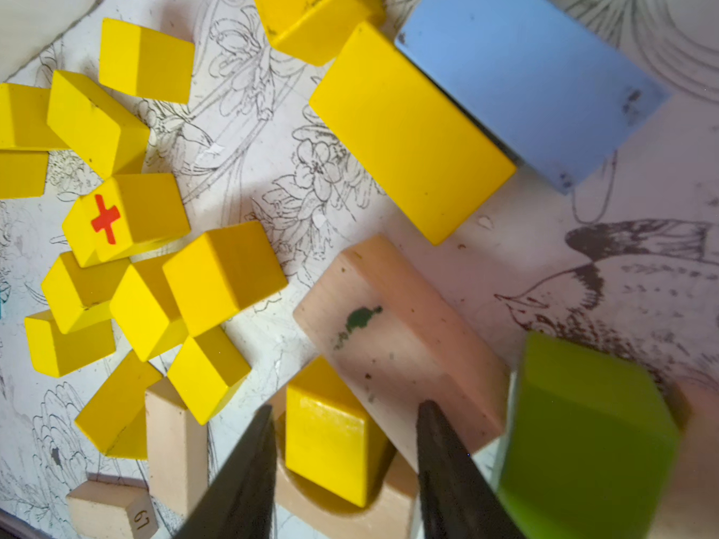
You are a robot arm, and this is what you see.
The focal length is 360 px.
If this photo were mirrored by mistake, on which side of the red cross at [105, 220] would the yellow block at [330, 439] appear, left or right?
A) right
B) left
B
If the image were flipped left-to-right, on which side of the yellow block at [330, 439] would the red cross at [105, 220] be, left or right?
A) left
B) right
B
